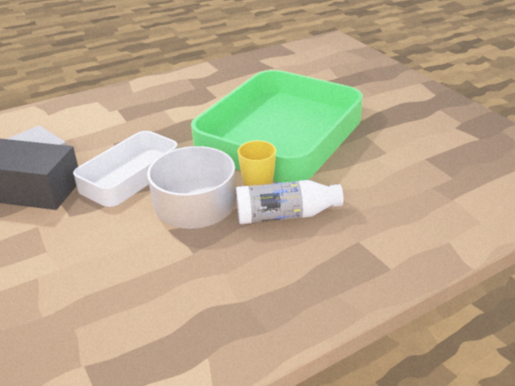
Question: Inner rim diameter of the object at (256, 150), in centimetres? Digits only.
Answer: 5.0

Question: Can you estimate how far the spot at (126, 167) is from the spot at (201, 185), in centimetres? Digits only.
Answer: 13.3

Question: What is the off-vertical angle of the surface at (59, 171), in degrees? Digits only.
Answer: 0

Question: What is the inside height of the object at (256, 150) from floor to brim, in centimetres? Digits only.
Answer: 7.1

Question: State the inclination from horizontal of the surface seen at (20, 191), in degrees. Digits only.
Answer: 90

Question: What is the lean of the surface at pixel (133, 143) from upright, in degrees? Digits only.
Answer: 0

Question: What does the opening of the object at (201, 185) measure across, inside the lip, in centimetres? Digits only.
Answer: 11.4

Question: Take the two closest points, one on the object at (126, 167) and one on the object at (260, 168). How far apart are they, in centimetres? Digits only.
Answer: 12.7

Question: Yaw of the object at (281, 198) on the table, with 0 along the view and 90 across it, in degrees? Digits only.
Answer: 84

